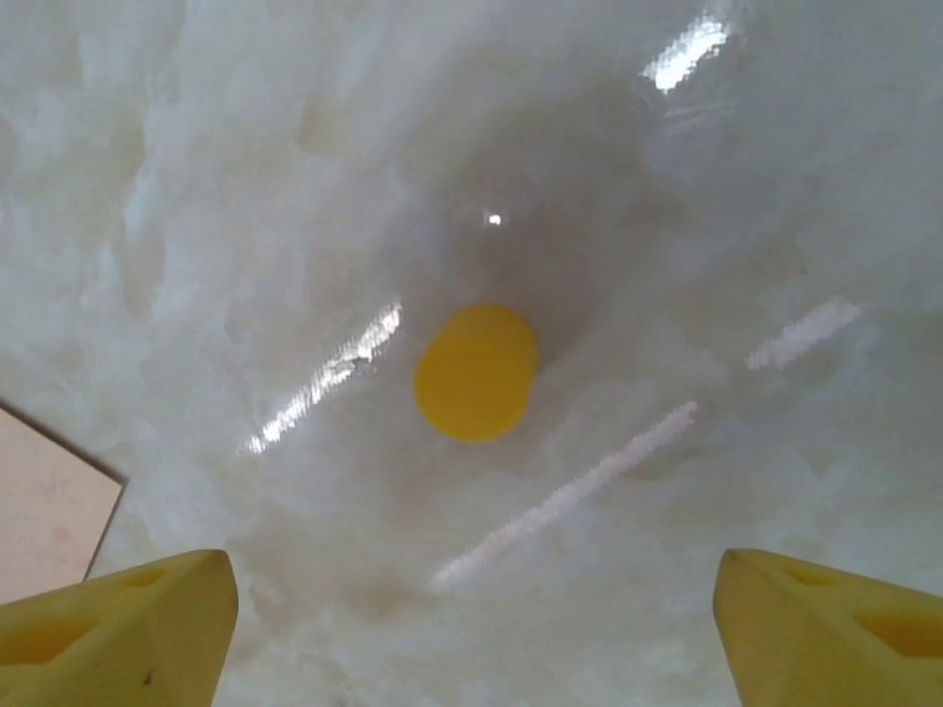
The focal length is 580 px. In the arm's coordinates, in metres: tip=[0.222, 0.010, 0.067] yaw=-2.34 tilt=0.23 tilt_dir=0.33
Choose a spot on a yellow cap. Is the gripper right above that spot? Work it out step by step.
Yellow cap: pixel (476, 368)
Spot straight below the gripper: (522, 419)
Gap right in the picture ≈ -0.007 m
Gap up in the picture ≈ 0.022 m
Picture right, in the arm's axes = (cos(yaw), sin(yaw)) = (cos(-2.34), sin(-2.34)) = (-0.696, -0.718)
Picture up, in the arm's axes = (-sin(yaw), cos(yaw)) = (0.718, -0.696)
Move = gap right × picture right + gap up × picture up = -0.007 × (-0.696, -0.718) + 0.022 × (0.718, -0.696) = (0.021, -0.010) m
Target = tip + move = (0.222, 0.010) + (0.021, -0.010) = (0.243, 0.000) m
Length of the move = √(0.021² + (-0.010)²) = 0.023 m
Lined up (within 0.02 m)? 0.023 ≥ 0.02, so no
